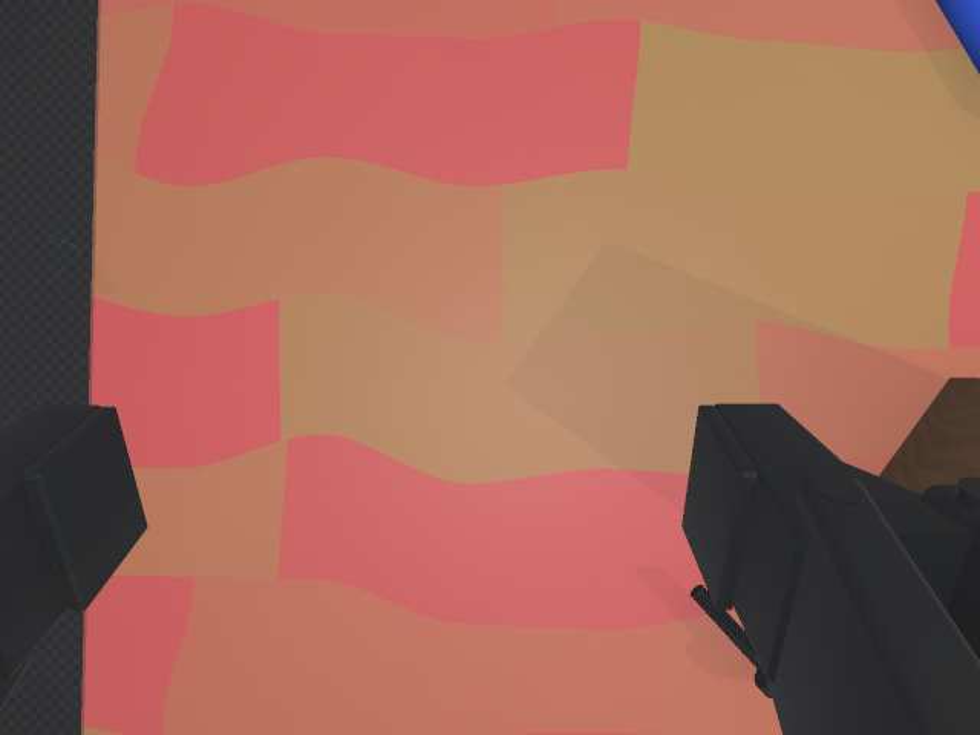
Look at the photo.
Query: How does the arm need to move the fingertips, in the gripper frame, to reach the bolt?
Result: 6.8 cm to the right, 6.5 cm down, 3.0 cm forward
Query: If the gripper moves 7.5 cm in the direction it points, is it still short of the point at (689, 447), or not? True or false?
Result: false
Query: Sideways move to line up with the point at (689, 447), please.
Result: 6.0 cm to the right
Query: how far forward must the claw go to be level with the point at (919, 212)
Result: 7.7 cm
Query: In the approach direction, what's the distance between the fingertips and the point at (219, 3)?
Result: 9.9 cm
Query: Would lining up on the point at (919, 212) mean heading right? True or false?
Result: true
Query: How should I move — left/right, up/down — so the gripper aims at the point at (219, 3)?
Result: 5.4 cm to the left, 6.9 cm up
